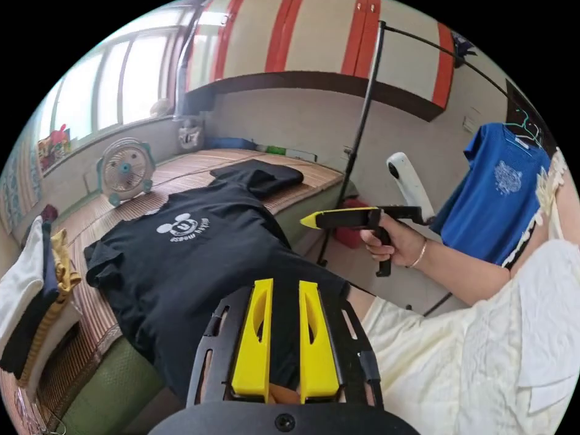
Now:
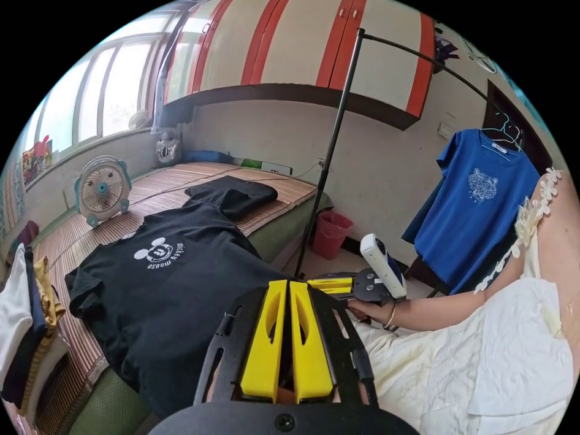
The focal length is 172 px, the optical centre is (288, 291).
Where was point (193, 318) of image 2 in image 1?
[217, 285]
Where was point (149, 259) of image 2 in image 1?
[172, 233]
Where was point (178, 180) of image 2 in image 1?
[202, 164]
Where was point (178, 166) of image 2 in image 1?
[201, 152]
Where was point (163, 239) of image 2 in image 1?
[187, 215]
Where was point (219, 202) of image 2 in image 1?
[245, 181]
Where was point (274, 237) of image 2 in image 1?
[300, 218]
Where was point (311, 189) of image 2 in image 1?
[337, 176]
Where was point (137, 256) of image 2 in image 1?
[159, 230]
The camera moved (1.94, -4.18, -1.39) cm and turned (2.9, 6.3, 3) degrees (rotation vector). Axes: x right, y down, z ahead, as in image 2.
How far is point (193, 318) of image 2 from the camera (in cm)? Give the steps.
In image 1: (217, 285)
Lens distortion: too large to triangulate
Depth ~ 31.1 cm
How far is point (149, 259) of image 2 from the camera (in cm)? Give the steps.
In image 1: (172, 233)
Lens distortion: too large to triangulate
Depth ~ 48.2 cm
